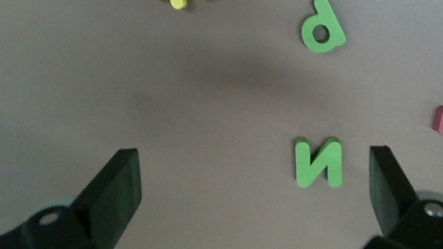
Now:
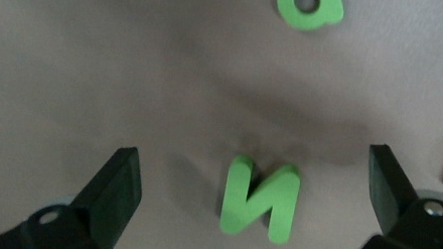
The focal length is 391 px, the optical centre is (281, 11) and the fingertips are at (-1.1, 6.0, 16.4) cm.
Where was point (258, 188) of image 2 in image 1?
[316, 155]
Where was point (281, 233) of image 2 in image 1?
[336, 181]
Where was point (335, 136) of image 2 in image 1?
[357, 114]
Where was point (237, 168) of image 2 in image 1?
[300, 146]
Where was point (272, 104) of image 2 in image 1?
[313, 101]
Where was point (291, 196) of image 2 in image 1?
[337, 156]
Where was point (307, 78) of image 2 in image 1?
[331, 81]
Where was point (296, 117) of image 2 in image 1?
[330, 107]
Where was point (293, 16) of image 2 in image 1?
[314, 46]
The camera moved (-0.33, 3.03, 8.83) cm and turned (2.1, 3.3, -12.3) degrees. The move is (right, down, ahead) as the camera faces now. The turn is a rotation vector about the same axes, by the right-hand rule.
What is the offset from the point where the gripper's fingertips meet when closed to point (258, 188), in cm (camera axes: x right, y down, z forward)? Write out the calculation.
In image 1: (316, 155)
Lens distortion: small
Without the rotation = (316, 155) rotated by (-2.1, -3.3, 12.3) degrees = (261, 173)
Shift in y = 173 − 188 = -15 px
Pixels from centre = 173 − 11 = 162 px
Depth = (focal length × move down − pixels from centre × move ahead) / shift = (391 × 3.03 − 162 × 8.83) / (-15) = (1184.73 − 1430.46) / (-15) = -245.73 / (-15) = 16.4 cm
Right of the camera = (x − centre x) × depth / focal length = (258 − 281) × 16.4 / 391 = -1.0 cm
Down from the camera = (y − centre y) × depth / focal length = (188 − 11) × 16.4 / 391 = 7.4 cm
Offset = (right, down, depth) − fingertips = (-1.0, 7.4, 16.4) − (-1.1, 6.0, 16.4) = (0.1, 1.4, 0.0) cm
Between the fingers? maybe
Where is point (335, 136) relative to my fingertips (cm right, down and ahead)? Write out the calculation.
In image 1: (357, 114)
Lens distortion: small
Without the rotation = (357, 114) rotated by (-2.1, -3.3, 12.3) degrees = (310, 140)
Shift in x = 310 − 335 = -25 px
Pixels from centre = 310 − 281 = 29 px
Depth = (focal length × move right − pixels from centre × move ahead) / shift = (391 × (-0.33) − 29 × 8.83) / (-25) = (-129.03 − 256.07) / (-25) = -385.1 / (-25) = 15.4 cm
Right of the camera = (x − centre x) × depth / focal length = (335 − 281) × 15.4 / 391 = 2.1 cm
Down from the camera = (y − centre y) × depth / focal length = (136 − 11) × 15.4 / 391 = 4.9 cm
Offset = (right, down, depth) − fingertips = (2.1, 4.9, 15.4) − (-1.1, 6.0, 16.4) = (3.2, -1.1, -1.0) cm
Between the fingers? maybe
